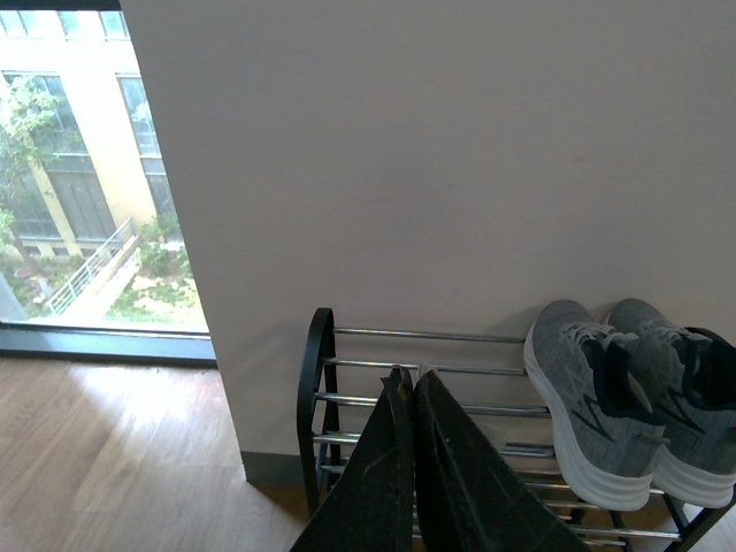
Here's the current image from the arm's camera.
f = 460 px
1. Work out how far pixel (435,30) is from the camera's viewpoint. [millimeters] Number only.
431
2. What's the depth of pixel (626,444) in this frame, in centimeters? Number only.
37.9
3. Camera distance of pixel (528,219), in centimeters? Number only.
53.4
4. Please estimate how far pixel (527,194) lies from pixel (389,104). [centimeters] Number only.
18.5
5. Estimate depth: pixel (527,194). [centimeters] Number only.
51.7
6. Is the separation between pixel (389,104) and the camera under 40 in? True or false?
true
